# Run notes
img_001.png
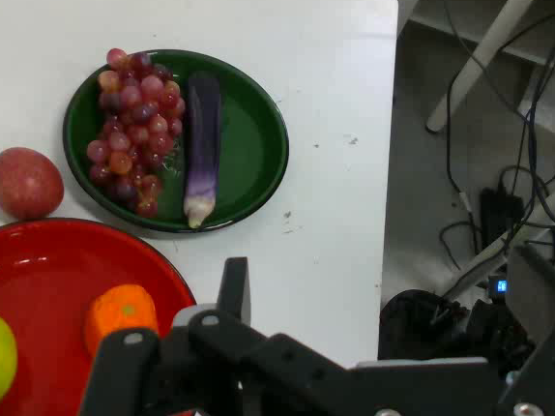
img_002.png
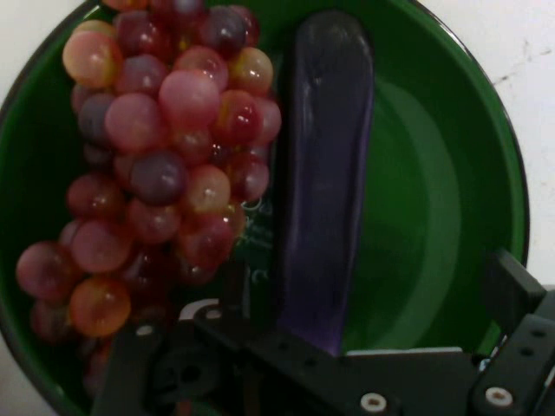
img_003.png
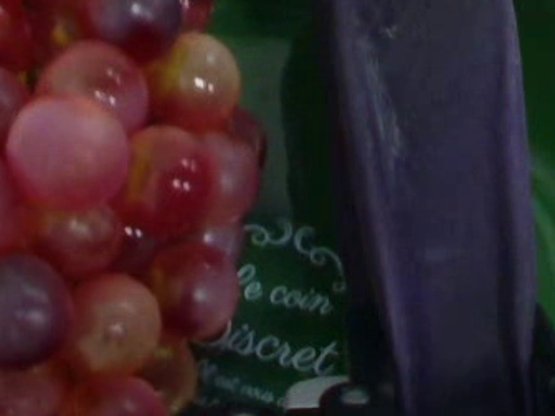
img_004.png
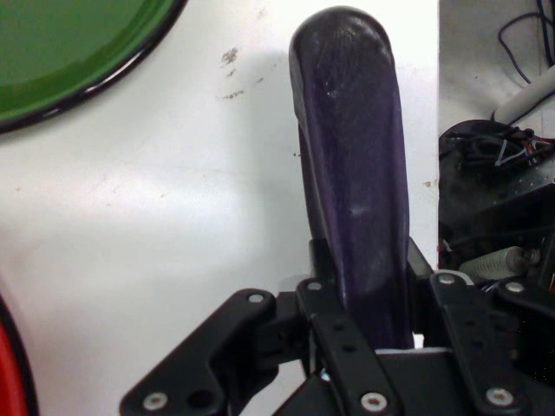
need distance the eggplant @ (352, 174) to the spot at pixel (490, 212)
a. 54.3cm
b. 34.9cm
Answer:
a
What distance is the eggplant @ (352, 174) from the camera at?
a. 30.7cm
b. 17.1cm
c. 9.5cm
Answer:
b
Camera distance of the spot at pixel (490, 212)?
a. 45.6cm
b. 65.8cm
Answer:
b
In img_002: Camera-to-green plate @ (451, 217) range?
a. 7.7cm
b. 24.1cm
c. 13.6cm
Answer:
b
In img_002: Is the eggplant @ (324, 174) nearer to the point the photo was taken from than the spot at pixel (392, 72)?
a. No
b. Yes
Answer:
b
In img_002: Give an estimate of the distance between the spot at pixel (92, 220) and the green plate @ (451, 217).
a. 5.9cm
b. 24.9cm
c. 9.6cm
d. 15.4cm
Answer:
d
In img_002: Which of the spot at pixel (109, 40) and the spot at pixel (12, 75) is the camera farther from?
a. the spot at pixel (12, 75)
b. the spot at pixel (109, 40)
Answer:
a
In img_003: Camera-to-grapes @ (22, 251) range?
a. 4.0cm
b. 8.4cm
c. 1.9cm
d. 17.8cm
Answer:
d
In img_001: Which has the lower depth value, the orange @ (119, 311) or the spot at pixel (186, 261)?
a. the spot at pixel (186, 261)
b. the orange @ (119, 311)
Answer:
b
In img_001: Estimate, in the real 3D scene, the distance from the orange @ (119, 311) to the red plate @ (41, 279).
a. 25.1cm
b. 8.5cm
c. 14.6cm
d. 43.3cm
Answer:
b
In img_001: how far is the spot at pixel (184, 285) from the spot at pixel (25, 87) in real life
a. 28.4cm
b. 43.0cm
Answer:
a
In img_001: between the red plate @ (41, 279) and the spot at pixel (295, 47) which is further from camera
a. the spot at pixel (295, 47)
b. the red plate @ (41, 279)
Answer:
a
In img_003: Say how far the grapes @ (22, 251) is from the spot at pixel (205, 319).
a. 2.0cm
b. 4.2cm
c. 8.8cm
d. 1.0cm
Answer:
b
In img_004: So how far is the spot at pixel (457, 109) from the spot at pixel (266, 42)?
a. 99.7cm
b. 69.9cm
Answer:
b
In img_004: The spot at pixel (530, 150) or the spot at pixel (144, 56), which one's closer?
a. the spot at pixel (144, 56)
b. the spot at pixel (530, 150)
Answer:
a
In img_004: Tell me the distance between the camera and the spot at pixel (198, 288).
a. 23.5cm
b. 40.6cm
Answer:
a
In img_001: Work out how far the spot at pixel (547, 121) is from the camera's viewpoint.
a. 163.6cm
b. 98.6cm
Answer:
a
